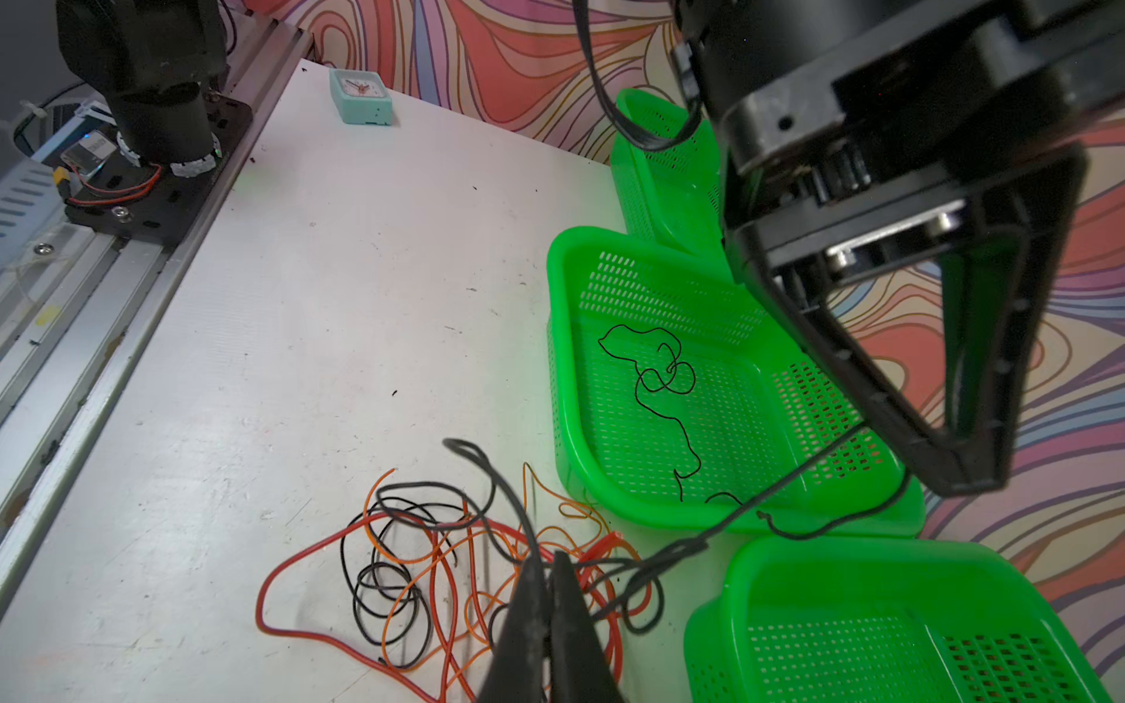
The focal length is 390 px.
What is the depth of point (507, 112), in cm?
66.3
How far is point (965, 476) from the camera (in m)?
0.105
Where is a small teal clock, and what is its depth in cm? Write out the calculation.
Location: (361, 95)
Edge pixels: (360, 125), (362, 71)
Span in pixels = sqrt((362 - 360)**2 + (125 - 71)**2) = 54 px
Actual span ~ 6.8 cm
Depth = focal length * actual span / span in pixels = 390 * 6.8 / 54 = 49.1 cm
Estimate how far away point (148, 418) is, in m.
0.261
